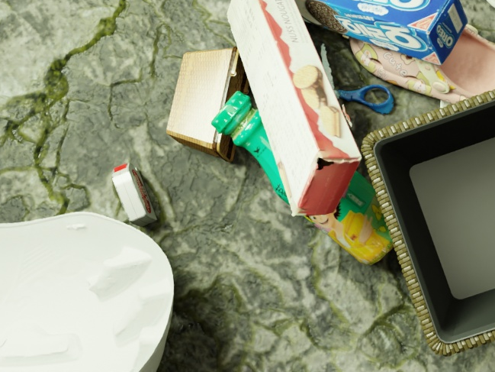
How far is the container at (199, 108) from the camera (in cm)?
73.2
